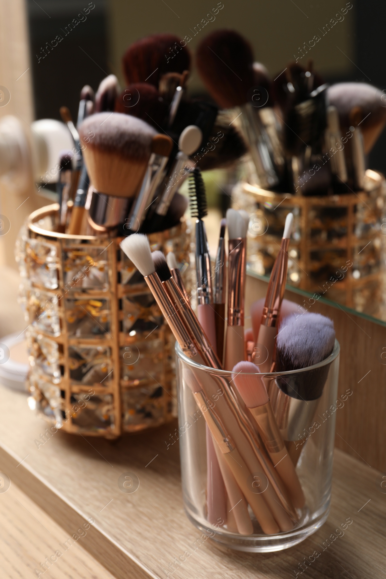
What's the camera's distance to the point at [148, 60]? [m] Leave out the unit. 0.518
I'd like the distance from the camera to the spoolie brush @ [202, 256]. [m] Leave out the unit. 0.446
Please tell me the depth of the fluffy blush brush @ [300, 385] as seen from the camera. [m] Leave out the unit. 0.419
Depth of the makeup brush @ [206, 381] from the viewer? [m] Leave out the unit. 0.424
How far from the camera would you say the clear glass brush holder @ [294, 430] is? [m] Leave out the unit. 0.431
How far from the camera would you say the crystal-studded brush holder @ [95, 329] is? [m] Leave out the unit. 0.503
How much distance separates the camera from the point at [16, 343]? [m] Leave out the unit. 0.672
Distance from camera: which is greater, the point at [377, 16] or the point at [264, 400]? point at [377, 16]
